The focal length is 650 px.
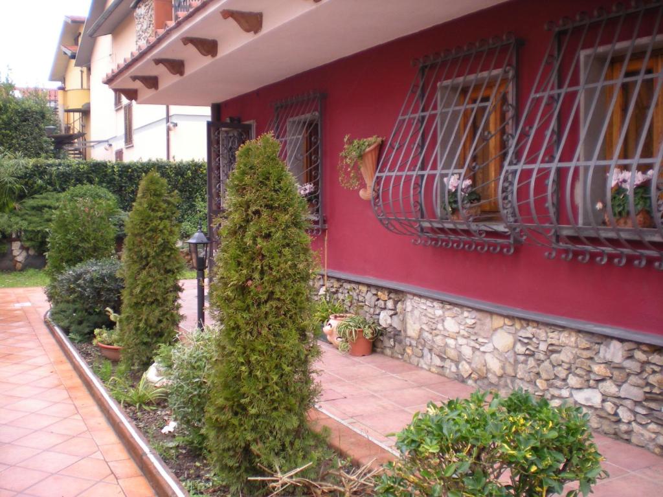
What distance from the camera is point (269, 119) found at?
9.27 meters

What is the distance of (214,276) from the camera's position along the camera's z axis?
12.0ft

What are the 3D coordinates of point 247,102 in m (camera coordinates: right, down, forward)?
(-1.31, -2.27, 10.06)

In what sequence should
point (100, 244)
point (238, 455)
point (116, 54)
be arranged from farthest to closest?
point (116, 54) → point (100, 244) → point (238, 455)

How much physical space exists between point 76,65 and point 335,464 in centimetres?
2638

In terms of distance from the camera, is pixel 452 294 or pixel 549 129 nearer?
pixel 549 129

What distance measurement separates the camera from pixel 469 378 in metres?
5.49

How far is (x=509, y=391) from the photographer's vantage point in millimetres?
5039

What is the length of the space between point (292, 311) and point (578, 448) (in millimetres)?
1589

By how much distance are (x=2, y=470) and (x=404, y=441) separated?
3.12m

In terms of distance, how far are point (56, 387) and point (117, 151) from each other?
18184 millimetres

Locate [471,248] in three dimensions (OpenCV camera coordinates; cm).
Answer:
(120, 0, 555)

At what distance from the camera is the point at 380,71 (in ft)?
22.0

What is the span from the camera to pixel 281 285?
3471 millimetres

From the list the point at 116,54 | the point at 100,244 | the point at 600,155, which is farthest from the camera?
the point at 116,54

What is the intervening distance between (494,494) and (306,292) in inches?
60.6

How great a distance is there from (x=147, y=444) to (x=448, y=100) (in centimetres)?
387

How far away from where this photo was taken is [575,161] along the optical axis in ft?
14.6

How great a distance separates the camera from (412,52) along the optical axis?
6.23 meters

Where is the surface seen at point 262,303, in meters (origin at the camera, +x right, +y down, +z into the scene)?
(-0.37, 0.30, 3.46)

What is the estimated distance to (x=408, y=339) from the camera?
632 cm

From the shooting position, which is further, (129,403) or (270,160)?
(129,403)

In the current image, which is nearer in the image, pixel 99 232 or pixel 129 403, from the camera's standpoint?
pixel 129 403
